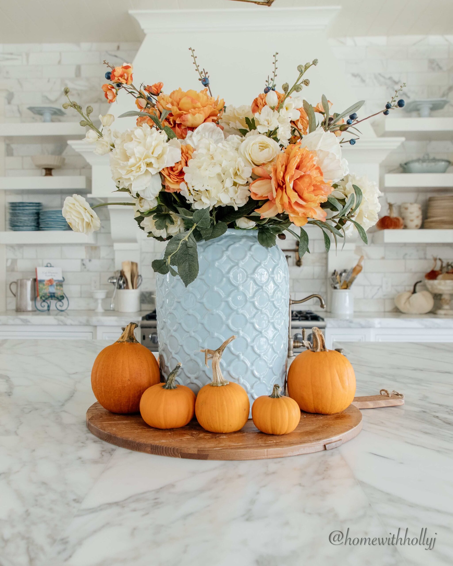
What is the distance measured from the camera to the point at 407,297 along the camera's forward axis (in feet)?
11.3

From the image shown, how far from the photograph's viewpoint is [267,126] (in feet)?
2.23

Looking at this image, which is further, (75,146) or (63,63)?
(63,63)

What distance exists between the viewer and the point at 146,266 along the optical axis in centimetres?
355

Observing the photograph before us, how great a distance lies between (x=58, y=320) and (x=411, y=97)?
320 cm

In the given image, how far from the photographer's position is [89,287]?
366 cm

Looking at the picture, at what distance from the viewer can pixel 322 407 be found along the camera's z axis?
80 centimetres

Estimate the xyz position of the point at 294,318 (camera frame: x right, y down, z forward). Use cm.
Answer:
(46, 24, 298)

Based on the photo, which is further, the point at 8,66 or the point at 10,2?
the point at 8,66

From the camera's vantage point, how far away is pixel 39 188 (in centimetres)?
342

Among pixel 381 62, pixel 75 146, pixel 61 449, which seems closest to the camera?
pixel 61 449

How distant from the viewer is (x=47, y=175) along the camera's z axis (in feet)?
11.6

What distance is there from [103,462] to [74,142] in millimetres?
2799

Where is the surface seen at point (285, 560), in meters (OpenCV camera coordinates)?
(0.06, 0.27, 0.43)

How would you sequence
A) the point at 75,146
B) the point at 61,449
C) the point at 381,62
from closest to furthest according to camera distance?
the point at 61,449 → the point at 75,146 → the point at 381,62

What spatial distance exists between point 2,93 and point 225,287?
12.4ft

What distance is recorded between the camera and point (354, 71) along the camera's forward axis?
3.61 metres

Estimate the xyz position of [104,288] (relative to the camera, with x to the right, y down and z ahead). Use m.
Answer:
(-0.99, 0.05, 3.65)

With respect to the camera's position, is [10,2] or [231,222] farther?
[10,2]

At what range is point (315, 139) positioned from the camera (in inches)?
25.8

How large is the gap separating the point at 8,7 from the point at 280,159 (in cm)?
353

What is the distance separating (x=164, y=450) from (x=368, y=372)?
751 mm

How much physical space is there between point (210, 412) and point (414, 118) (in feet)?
10.7
